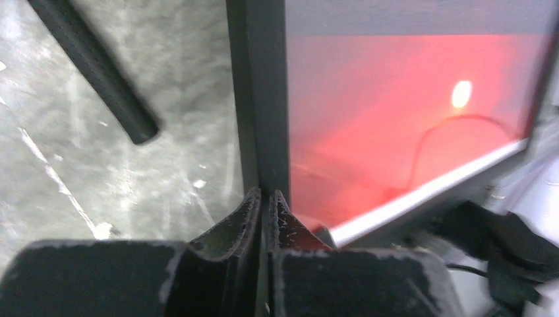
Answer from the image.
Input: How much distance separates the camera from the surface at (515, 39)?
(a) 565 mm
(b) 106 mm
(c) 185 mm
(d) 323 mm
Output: (d)
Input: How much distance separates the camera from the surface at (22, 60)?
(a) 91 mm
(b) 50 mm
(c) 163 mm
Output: (c)
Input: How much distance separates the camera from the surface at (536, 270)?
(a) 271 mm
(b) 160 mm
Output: (a)
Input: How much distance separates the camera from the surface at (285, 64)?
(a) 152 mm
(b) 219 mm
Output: (a)
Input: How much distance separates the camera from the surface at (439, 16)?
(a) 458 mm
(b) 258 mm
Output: (b)
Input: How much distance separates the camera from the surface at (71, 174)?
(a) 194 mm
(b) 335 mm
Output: (a)
